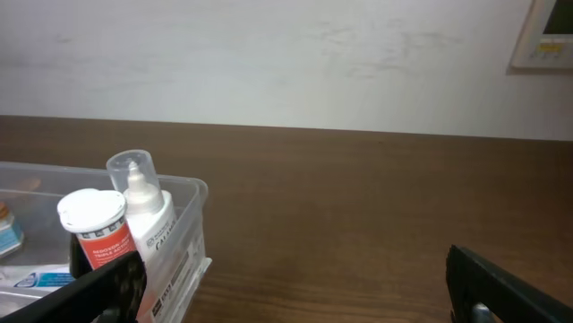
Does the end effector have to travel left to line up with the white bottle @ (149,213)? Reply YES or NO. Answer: YES
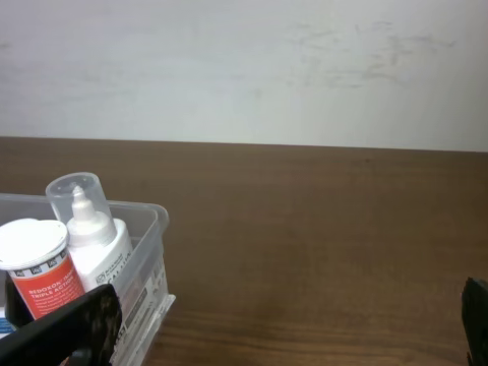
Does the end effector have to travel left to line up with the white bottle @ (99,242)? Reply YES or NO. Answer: YES
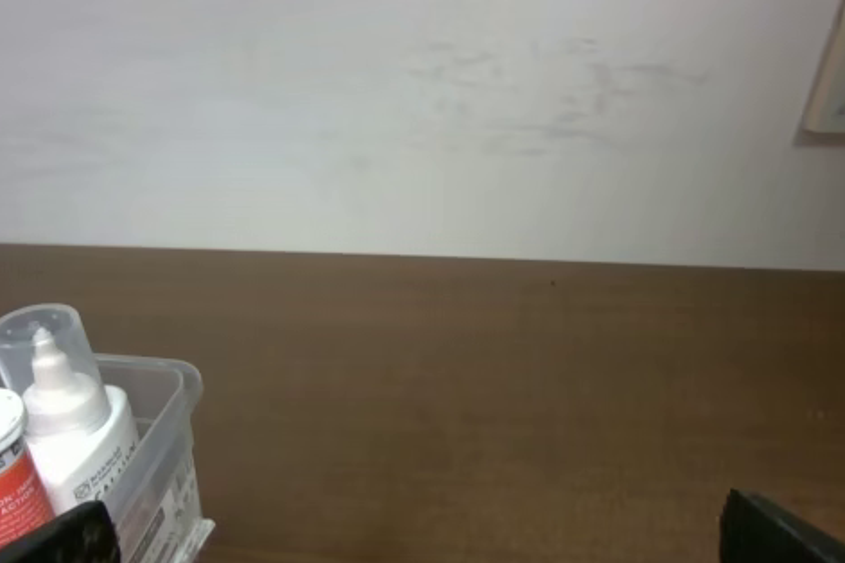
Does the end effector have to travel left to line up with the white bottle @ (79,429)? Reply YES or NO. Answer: YES
